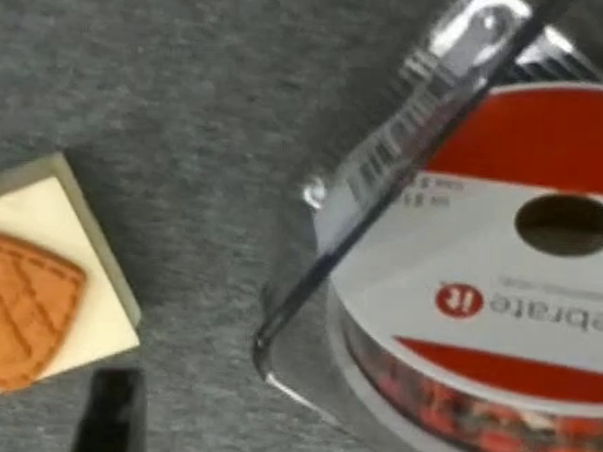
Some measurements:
the round tartan ribbon spool at <581, 301> or the surface at <429, 36> nearer camera: The round tartan ribbon spool at <581, 301>.
range to the surface at <51, 352>: 25.5 cm.
depth to the surface at <294, 44>: 25.1 cm.
the surface at <471, 15> depth (from camera): 25.2 cm.
the surface at <32, 339> camera depth: 25.3 cm.
estimated depth of the surface at <87, 210>: 25.8 cm.
3D distance between the surface at <471, 15> and the round tartan ribbon spool at <581, 301>: 9.2 cm.
the surface at <115, 97> camera range: 25.2 cm.
